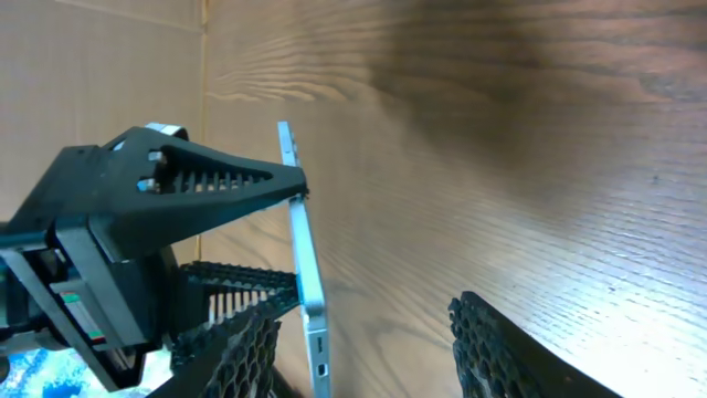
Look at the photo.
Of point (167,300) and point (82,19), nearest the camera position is point (167,300).
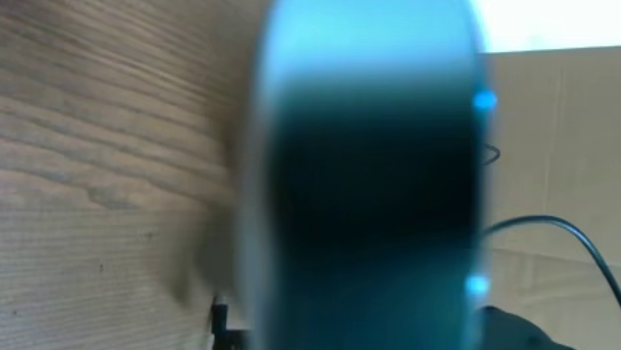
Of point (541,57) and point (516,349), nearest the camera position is point (516,349).
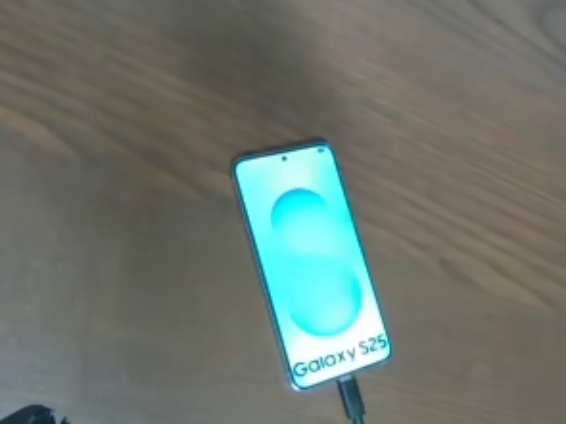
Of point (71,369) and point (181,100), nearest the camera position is point (71,369).
